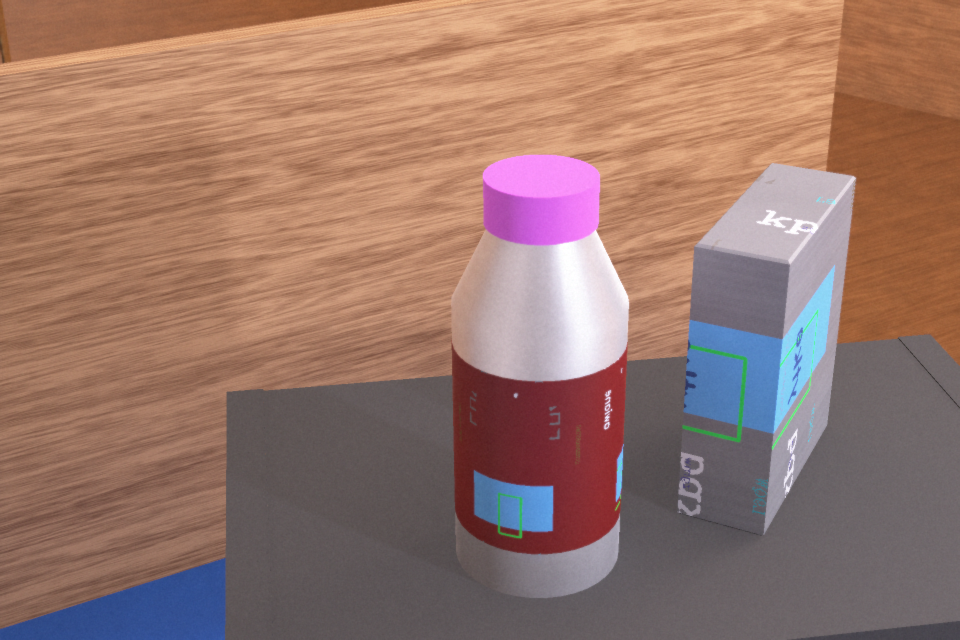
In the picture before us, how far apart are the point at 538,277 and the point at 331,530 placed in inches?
4.57

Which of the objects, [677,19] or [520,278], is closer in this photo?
[520,278]

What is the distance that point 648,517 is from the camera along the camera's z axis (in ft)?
1.441

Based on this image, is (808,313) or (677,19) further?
(677,19)

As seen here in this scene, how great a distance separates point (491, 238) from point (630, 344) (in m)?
0.625

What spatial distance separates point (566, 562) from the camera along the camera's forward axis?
15.78 inches

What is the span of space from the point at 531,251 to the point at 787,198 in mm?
100

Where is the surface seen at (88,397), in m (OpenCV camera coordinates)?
(-0.217, 0.043, 0.803)

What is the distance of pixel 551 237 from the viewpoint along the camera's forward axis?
1.197 feet

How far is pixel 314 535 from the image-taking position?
43.2 centimetres

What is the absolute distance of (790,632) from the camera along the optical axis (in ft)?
1.283

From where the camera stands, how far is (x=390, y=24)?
2.637 ft

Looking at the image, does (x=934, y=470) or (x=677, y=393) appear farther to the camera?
(x=677, y=393)

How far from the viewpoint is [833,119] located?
3.488m

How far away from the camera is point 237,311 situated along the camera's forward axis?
0.828 metres

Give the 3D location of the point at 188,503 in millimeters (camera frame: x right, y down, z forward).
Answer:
(-174, 109, 864)

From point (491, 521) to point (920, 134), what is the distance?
3200mm

